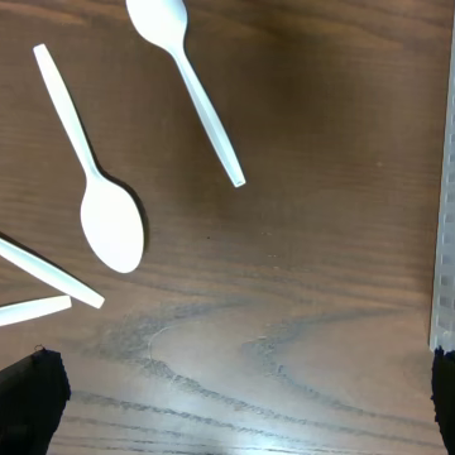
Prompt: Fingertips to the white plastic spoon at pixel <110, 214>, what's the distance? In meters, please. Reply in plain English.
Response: 0.209 m in a straight line.

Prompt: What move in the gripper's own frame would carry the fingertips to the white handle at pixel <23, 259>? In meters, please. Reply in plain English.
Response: Using the gripper's own axes, the move from the fingertips to the white handle at pixel <23, 259> is 0.150 m to the left, 0.068 m down and 0.167 m forward.

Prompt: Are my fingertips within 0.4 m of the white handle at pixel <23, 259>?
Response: yes

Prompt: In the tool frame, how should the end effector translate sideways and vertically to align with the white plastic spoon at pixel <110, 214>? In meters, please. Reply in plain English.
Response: The gripper should go 0.092 m to the left and 0.042 m down.

